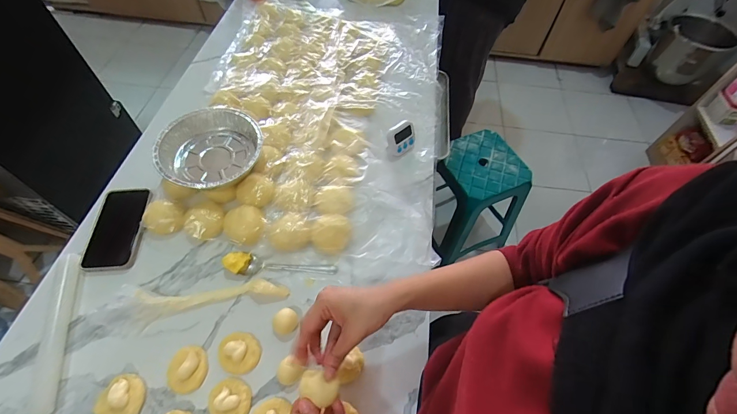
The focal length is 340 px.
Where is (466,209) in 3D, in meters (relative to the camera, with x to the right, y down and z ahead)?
(0.330, 0.009, 1.158)

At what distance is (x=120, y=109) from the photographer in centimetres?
152.3

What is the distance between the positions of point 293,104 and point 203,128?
0.186 m

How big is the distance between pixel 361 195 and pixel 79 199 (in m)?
1.564

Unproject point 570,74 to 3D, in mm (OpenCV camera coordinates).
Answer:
(1386, -914, 2357)

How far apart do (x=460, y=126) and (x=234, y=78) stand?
1.113m

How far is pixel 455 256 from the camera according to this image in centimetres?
130.5

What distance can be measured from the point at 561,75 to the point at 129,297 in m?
2.687

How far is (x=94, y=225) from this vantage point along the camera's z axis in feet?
1.880

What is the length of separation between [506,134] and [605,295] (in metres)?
1.999

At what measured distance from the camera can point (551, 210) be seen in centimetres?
177.0

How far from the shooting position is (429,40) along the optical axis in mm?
933

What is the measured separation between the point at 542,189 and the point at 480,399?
1703 mm

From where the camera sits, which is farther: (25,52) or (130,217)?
(25,52)

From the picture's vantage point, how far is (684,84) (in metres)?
2.114

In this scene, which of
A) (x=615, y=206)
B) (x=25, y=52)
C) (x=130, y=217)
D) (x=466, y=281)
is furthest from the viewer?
(x=25, y=52)

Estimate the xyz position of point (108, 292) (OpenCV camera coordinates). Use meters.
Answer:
(-0.392, 0.129, 0.517)

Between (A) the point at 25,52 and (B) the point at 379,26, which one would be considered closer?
(B) the point at 379,26

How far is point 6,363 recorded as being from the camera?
467mm

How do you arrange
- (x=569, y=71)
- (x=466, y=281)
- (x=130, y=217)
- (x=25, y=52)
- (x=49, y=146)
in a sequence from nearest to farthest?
(x=466, y=281) → (x=130, y=217) → (x=25, y=52) → (x=49, y=146) → (x=569, y=71)

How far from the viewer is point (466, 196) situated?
1118 mm

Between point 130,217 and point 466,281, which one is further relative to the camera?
point 130,217

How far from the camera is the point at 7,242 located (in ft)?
3.939
